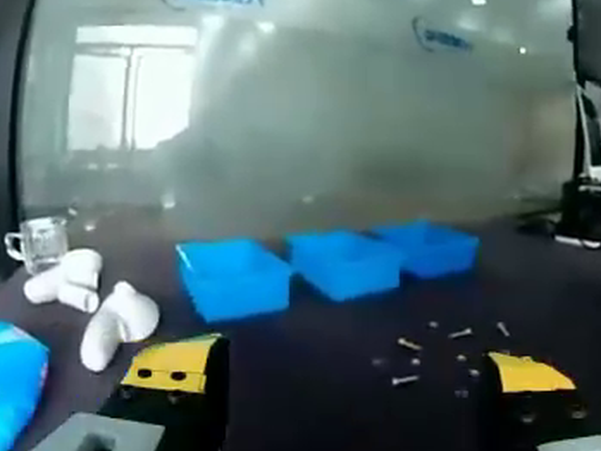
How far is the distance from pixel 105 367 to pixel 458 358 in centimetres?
33.9

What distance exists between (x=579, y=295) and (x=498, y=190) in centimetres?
74.1

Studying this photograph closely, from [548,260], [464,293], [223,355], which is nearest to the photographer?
[223,355]

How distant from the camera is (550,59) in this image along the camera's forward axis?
1.08 meters

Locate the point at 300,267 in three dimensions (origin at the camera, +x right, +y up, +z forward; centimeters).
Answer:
(-0.1, -6.4, 55.3)

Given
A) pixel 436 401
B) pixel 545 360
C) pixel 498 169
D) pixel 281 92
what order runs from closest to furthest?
pixel 436 401
pixel 545 360
pixel 281 92
pixel 498 169

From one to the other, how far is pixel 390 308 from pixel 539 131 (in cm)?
112.2

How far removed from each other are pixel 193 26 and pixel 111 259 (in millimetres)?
476

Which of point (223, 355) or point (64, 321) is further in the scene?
point (64, 321)

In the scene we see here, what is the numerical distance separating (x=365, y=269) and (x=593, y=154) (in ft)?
2.48

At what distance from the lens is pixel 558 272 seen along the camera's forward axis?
1.696ft

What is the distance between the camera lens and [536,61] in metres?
1.05

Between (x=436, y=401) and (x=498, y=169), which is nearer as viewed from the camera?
(x=436, y=401)

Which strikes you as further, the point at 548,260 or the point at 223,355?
the point at 548,260

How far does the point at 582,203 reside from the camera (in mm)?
692

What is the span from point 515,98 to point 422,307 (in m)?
0.98

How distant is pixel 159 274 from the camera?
54.7 centimetres

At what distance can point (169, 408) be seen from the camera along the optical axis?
0.07 m

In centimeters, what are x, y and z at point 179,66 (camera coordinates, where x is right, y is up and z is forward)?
(-25.1, 30.9, 65.5)

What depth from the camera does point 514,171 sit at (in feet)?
3.59

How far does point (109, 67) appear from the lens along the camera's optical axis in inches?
23.69

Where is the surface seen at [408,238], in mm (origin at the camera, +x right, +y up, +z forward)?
(207, -26, 680)

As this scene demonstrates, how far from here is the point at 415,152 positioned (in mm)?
914
